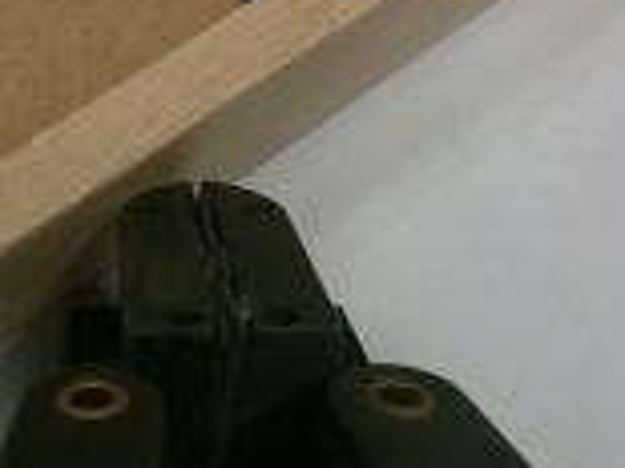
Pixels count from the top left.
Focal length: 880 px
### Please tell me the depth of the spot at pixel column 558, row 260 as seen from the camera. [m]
I'd say 0.14 metres.

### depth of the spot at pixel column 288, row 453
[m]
That's 0.08 metres.

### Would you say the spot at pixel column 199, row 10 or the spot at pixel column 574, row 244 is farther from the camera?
That would be the spot at pixel column 574, row 244.

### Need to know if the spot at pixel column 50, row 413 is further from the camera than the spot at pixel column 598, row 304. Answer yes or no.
no

